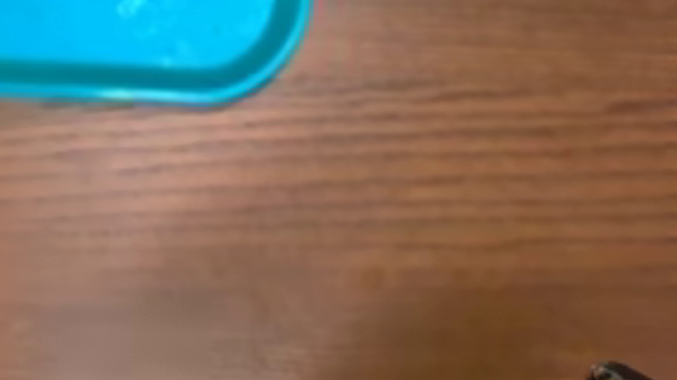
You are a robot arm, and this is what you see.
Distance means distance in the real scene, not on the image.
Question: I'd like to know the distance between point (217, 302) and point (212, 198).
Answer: around 0.047 meters

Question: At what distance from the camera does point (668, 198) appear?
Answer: around 0.381 meters

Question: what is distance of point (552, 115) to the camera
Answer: around 0.368 meters

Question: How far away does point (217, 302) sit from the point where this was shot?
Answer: around 0.347 meters

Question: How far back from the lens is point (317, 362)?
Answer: around 0.357 meters

